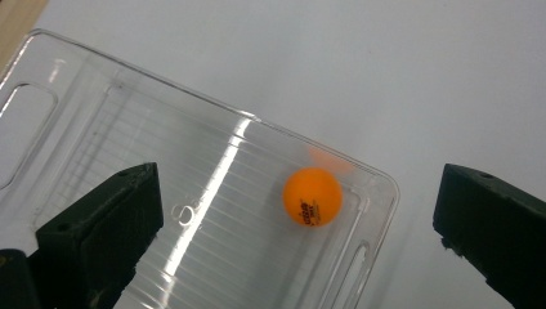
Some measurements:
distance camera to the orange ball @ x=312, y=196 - 18 cm
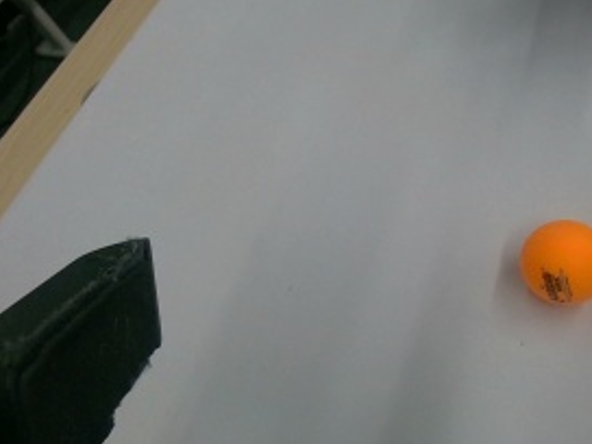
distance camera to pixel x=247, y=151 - 34 cm
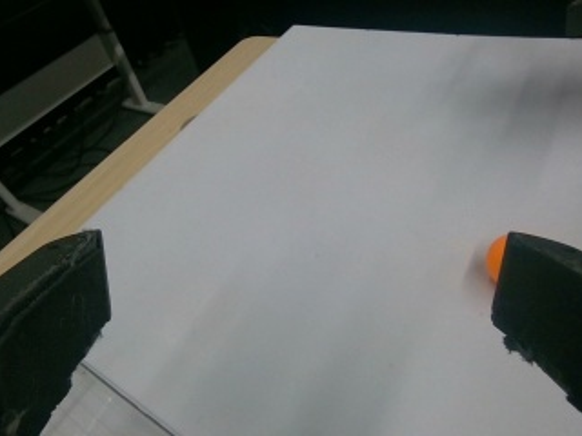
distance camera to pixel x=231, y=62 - 64 cm
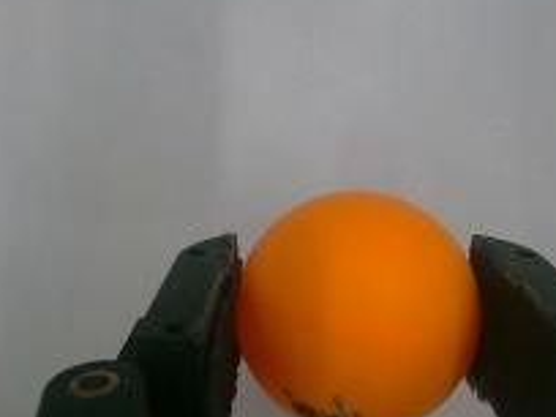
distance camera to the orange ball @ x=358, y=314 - 7 cm
